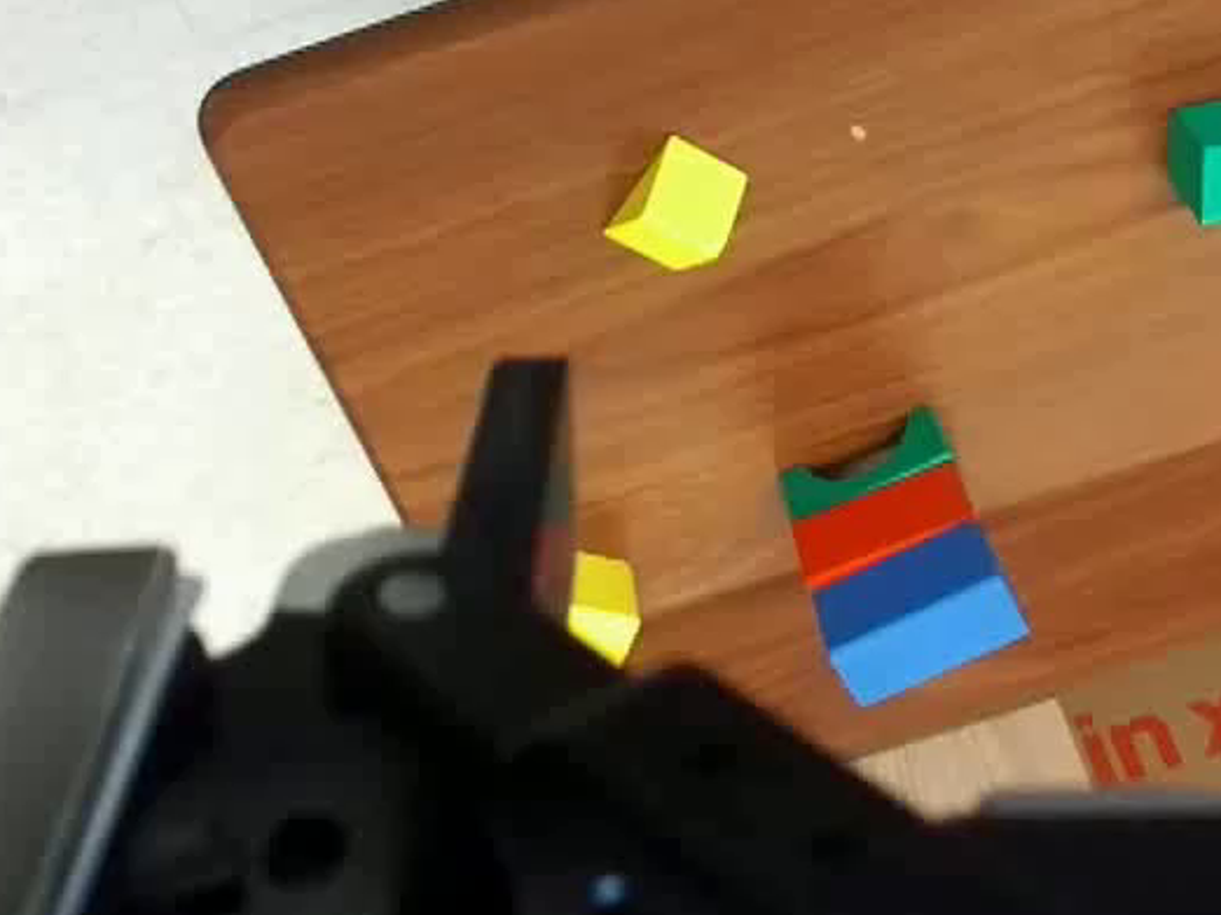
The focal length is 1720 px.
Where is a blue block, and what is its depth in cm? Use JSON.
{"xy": [915, 614], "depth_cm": 55.6}
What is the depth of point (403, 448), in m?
0.59
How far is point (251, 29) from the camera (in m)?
1.32
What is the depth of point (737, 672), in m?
0.67
